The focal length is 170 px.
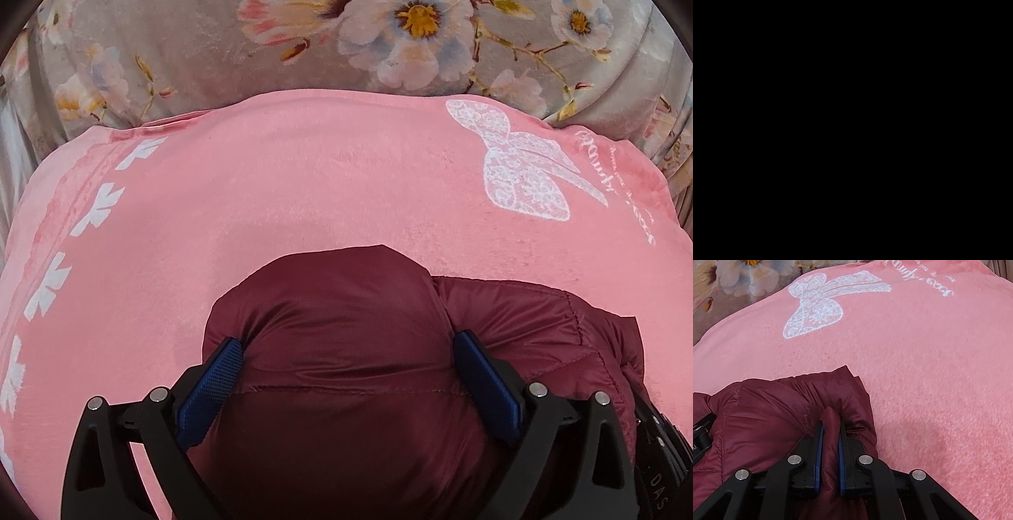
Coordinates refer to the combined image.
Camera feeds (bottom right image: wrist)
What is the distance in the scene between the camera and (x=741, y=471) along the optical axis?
59 mm

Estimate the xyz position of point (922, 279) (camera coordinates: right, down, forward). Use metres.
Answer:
(0.146, -0.214, 0.267)

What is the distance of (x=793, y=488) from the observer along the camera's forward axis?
0.060m

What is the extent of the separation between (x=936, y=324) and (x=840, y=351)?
12.5 centimetres

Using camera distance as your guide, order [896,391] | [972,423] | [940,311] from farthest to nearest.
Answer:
[940,311] → [896,391] → [972,423]

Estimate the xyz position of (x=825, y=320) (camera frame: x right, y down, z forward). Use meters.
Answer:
(-0.041, -0.107, 0.245)

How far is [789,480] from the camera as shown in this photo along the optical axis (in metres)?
0.060

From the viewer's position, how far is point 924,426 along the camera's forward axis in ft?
0.388

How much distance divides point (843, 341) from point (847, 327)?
0.030 meters

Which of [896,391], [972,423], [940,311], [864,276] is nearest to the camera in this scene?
[972,423]

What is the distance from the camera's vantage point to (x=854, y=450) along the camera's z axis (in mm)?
86

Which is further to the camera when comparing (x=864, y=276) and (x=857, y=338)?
(x=864, y=276)

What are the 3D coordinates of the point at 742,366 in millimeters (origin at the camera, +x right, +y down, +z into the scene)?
(-178, -37, 234)

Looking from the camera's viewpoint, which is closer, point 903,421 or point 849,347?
point 903,421

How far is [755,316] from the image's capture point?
0.329 m

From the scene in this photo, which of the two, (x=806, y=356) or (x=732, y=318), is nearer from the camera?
(x=806, y=356)

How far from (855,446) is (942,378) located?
10.1 cm

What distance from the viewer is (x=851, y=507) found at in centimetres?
7.5

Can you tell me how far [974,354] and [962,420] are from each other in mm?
80

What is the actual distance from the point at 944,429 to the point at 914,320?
145 millimetres

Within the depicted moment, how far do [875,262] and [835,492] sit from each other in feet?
1.603

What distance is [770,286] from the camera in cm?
38.1

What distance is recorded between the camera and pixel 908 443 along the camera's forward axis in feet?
0.375
